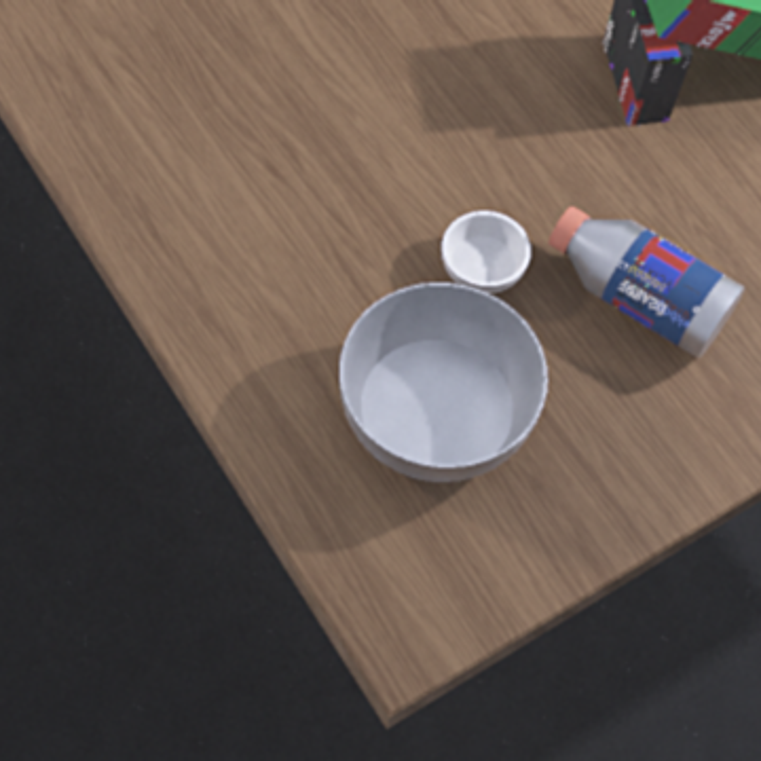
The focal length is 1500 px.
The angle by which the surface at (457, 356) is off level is 1°.
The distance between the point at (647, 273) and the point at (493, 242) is 4.5 in.
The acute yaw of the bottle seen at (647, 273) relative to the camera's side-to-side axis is 36°.
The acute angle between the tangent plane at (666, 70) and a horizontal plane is 90°.
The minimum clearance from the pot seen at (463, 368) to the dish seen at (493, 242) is 0.9 in.
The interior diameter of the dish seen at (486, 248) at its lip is 2.1 in.
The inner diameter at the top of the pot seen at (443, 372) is 5.0 in.
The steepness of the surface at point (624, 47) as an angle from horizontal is 90°.
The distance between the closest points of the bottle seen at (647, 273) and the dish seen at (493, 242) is 0.5 in.
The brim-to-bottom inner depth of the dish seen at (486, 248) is 0.8 in.
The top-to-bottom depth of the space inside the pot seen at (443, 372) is 1.9 in.
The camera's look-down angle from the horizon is 63°.
